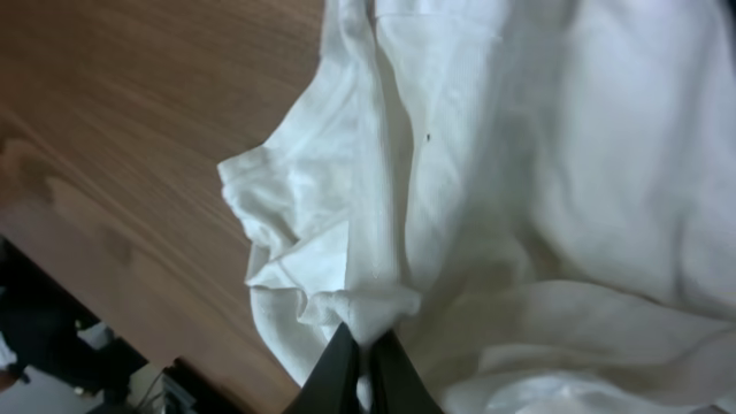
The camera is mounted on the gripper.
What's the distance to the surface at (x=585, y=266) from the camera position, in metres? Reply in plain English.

Looking through the camera, the surface at (x=585, y=266) is about 0.152 m away.

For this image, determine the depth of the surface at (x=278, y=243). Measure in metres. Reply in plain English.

As far as I can tell, the surface at (x=278, y=243) is 0.216 m from the camera.

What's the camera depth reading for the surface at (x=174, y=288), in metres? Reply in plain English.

In this image, the depth of the surface at (x=174, y=288) is roughly 0.332 m.

